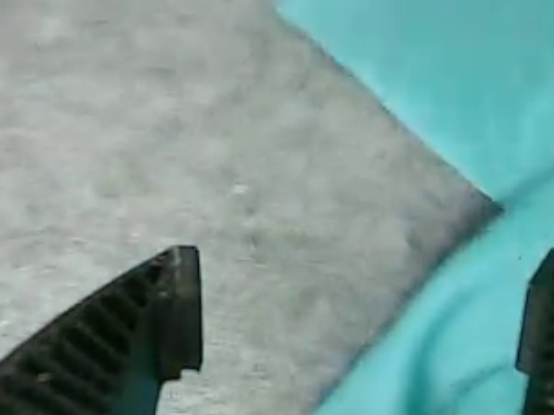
The depth at the point at (324, 328) is 207mm.
Along the optical axis, the point at (503, 125) is offset behind the point at (141, 381) by 68mm.
The point at (324, 328) lies at a distance from the point at (15, 148) of about 85mm.
The z-distance from the camera to the point at (86, 123) is 178mm.
From the viewpoint of this photo, the point at (30, 53) is 170mm away.
The point at (141, 381) and the point at (196, 141) sit about 81mm from each other.
The segment joining the point at (503, 125) and the point at (30, 53) has a length of 101mm.
